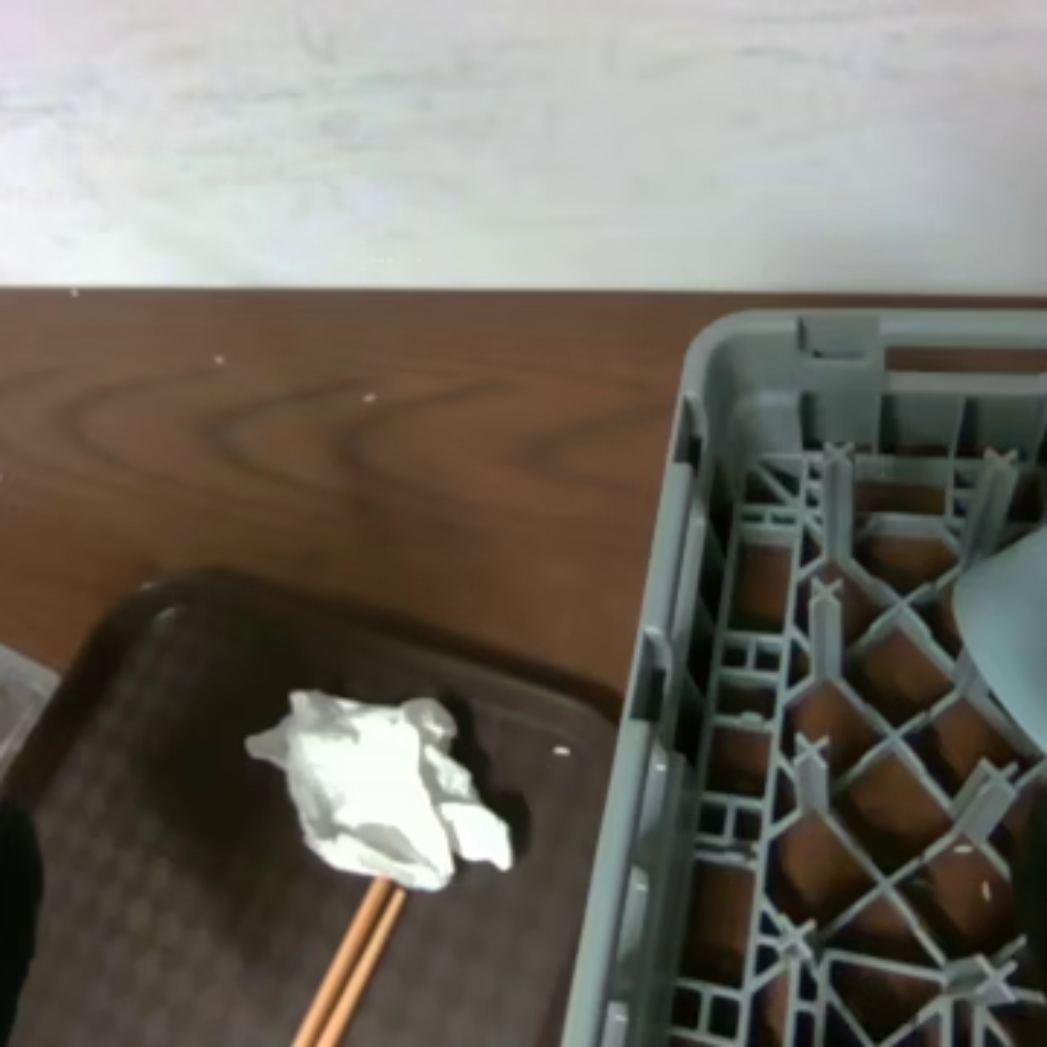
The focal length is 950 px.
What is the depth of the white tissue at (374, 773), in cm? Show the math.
Actual size ≈ 9.8 cm
Edge pixels: (325, 696), (445, 882)
Size in pixels = √((445 − 325)² + (882 − 696)²) = 221 px
Distance from the camera = focal length × actual size ÷ size in pixels = 950 × 9.8 ÷ 221 = 42.1 cm
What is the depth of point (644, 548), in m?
0.441
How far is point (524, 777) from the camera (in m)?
0.402
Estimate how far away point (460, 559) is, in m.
0.465
